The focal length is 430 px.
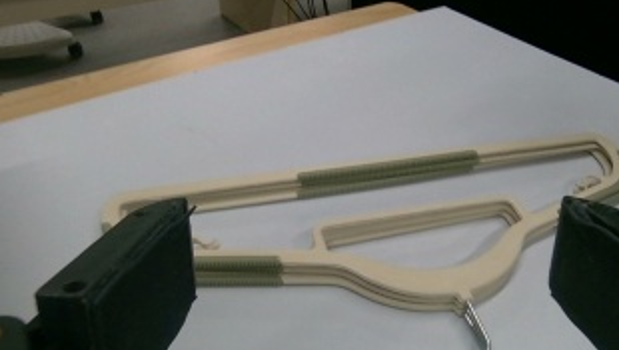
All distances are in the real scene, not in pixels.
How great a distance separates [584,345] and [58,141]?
1.351 ft

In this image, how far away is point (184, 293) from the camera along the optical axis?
90 mm

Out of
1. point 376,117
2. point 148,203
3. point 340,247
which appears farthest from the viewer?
point 376,117

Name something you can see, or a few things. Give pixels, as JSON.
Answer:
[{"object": "hanger", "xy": [374, 245]}]

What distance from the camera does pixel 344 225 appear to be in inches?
11.64

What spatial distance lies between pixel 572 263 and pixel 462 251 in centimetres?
21.5

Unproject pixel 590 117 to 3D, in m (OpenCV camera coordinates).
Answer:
(0.283, -0.059, 0.426)

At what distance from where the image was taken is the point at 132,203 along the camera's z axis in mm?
313

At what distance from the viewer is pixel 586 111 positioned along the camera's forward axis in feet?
1.419

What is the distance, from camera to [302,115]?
0.412 m

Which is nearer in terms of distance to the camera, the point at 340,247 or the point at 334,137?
the point at 340,247

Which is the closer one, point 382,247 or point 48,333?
point 48,333

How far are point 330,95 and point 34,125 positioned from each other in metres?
0.269

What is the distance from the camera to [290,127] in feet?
1.307

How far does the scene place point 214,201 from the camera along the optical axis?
32.0 cm

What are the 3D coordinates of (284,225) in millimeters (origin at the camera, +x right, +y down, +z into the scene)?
(-17, 35, 305)

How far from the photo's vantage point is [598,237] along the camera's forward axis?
78mm
